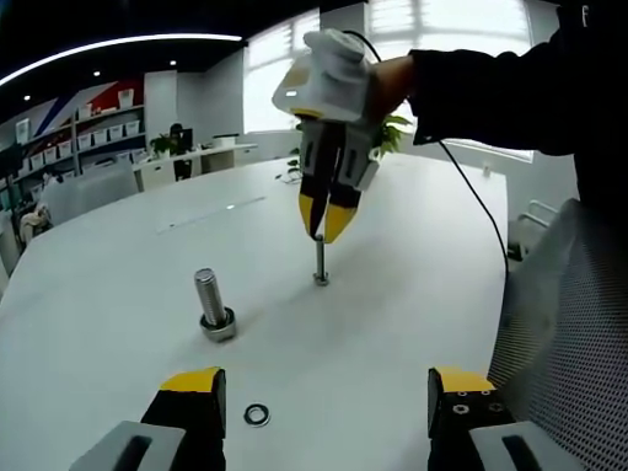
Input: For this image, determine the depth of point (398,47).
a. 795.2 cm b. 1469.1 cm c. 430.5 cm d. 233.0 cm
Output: d.
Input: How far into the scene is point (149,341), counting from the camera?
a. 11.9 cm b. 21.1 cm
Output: b.
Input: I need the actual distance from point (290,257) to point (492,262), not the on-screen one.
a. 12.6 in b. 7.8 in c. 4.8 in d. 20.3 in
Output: a.
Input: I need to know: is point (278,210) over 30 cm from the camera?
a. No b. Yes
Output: b.
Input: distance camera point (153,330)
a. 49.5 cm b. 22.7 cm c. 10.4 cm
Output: b.
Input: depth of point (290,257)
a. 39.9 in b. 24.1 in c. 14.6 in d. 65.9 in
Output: c.
